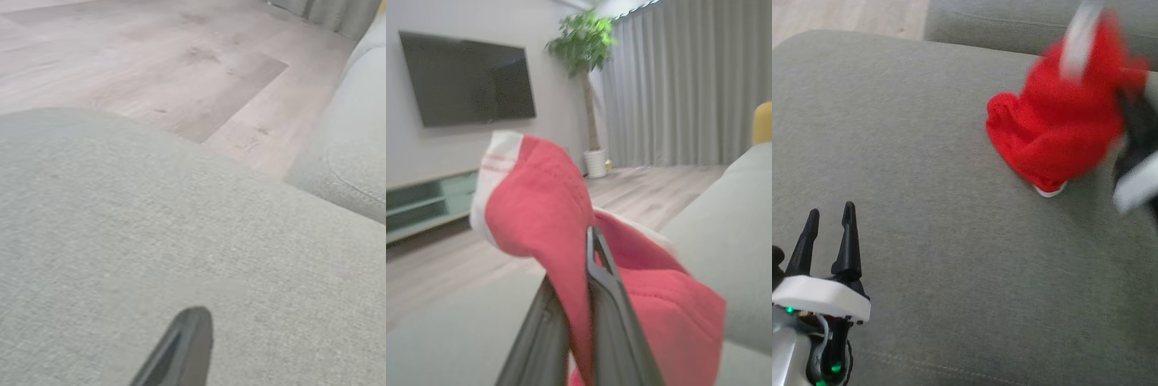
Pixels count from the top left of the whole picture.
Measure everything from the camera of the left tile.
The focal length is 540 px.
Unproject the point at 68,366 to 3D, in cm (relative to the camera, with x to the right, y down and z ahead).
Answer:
(-5.2, 7.3, 23.3)

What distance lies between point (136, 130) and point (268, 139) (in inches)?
45.16

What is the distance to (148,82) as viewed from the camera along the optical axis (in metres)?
1.688

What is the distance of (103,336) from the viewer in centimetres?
25.2

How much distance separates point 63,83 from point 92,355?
1.318 metres

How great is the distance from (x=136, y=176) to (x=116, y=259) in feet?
0.357

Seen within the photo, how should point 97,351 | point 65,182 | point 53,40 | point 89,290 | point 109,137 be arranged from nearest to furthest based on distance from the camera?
point 97,351 < point 89,290 < point 65,182 < point 109,137 < point 53,40

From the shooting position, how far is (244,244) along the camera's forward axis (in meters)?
0.348

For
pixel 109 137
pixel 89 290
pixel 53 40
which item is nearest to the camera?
pixel 89 290

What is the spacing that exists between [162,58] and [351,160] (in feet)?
4.471

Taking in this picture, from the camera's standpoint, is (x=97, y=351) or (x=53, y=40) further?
(x=53, y=40)

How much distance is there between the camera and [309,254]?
359 mm

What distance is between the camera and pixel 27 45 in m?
1.637

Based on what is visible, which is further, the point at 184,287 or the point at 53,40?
the point at 53,40

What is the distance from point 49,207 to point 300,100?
180.4cm

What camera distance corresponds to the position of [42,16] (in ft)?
6.204

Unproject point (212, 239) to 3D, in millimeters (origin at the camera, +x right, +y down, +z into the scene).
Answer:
(12, 29, 344)

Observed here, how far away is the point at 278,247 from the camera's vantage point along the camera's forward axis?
35.7 cm

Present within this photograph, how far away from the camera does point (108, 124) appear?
0.481m

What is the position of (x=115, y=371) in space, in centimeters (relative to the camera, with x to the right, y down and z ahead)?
(-3.3, 7.7, 23.6)

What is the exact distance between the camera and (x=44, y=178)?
14.55 inches
